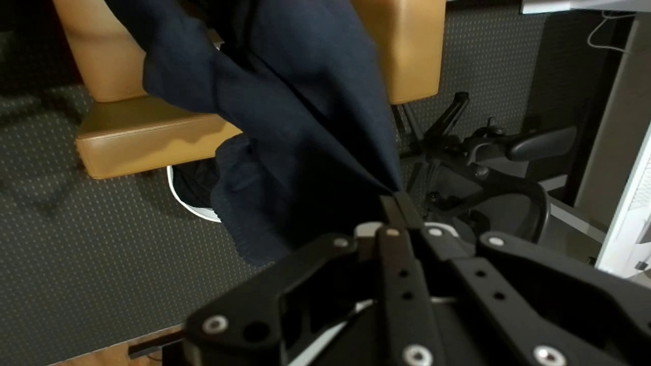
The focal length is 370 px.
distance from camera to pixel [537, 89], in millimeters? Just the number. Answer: 1963
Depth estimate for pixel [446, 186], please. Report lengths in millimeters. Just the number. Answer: 1363
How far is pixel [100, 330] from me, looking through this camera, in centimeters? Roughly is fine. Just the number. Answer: 168
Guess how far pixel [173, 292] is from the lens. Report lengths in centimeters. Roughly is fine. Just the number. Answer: 173
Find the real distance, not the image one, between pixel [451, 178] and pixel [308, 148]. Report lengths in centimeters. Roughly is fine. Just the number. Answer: 124
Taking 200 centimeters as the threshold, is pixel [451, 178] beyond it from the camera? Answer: No
